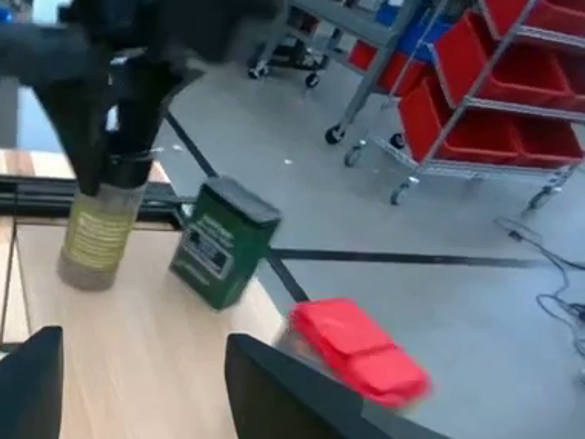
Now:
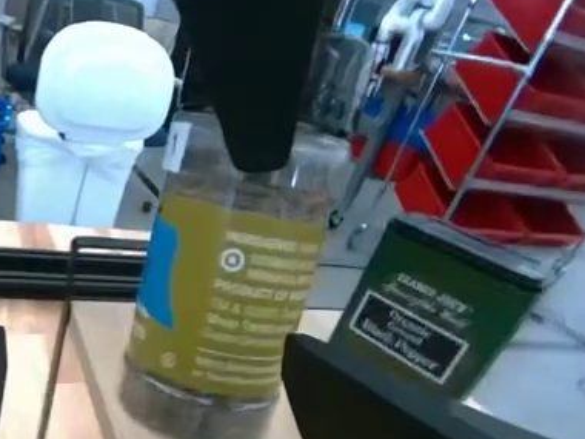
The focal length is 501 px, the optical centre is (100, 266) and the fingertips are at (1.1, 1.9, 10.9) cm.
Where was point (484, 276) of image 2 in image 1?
[241, 221]
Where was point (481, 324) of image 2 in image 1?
[239, 246]
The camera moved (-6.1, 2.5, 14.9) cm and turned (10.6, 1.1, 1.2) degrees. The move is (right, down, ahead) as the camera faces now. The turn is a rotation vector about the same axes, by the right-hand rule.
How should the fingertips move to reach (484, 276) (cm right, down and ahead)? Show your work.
Match in image 1: (241, 221)
Lens distortion: small
Without the rotation = (241, 221) rotated by (-10.6, -1.1, -1.2) degrees = (231, 311)
Disparity in x = 231 − 484 = -253 px
Pixels from centre = 231 − 100 = 131 px
Depth = (focal length × move right − pixels from centre × move ahead) / disparity = (501 × (-6.1) − 131 × 14.9) / (-253) = (-3056.1 − 1951.9) / (-253) = -5008 / (-253) = 19.8 cm
Right of the camera ≈ 15.4 cm
Down from the camera ≈ 0.4 cm
Offset = (right, down, depth) − fingertips = (15.4, 0.4, 19.8) − (1.1, 1.9, 10.9) = (14.3, -1.5, 8.9) cm
Is that point where the fingertips would close? no
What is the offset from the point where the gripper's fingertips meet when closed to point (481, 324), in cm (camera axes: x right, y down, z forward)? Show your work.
Match in image 1: (239, 246)
Lens distortion: small
Without the rotation = (239, 246) rotated by (-10.6, -1.1, -1.2) degrees = (230, 336)
Disparity in x = 230 − 481 = -251 px
Pixels from centre = 230 − 100 = 130 px
Depth = (focal length × move right − pixels from centre × move ahead) / disparity = (501 × (-6.1) − 130 × 14.9) / (-251) = (-3056.1 − 1937) / (-251) = -4993.1 / (-251) = 19.9 cm
Right of the camera ≈ 15.3 cm
Down from the camera ≈ 2.3 cm
Offset = (right, down, depth) − fingertips = (15.3, 2.3, 19.9) − (1.1, 1.9, 10.9) = (14.2, 0.4, 9.0) cm
Is that point where the fingertips would close? no
